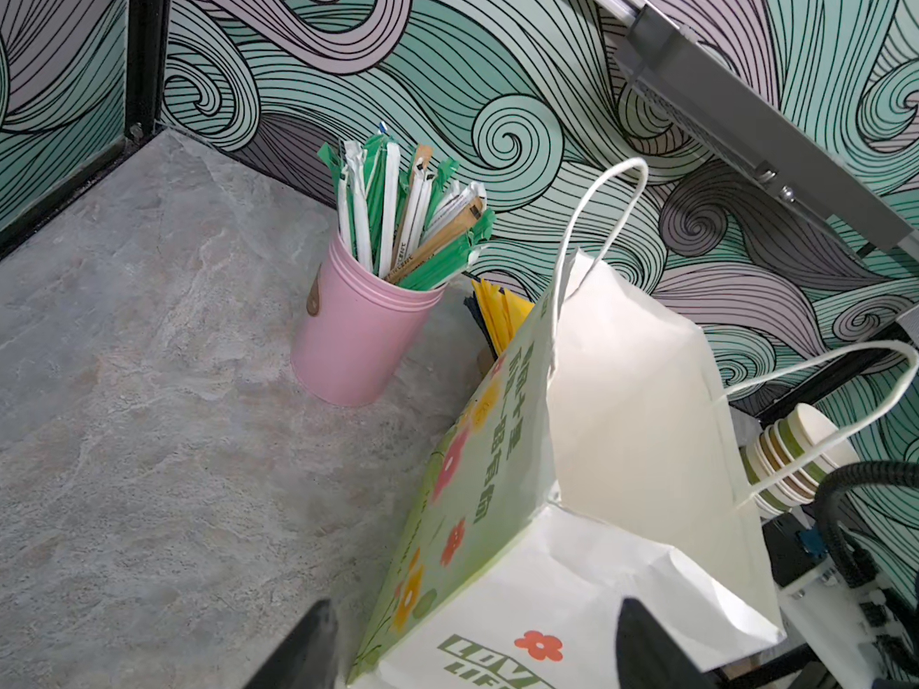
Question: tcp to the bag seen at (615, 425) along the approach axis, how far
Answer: Around 0.263 m

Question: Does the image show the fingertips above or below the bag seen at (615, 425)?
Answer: Below

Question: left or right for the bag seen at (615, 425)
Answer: Right

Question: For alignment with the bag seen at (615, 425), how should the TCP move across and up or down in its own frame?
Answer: Right: 0.120 m, down: 0.144 m

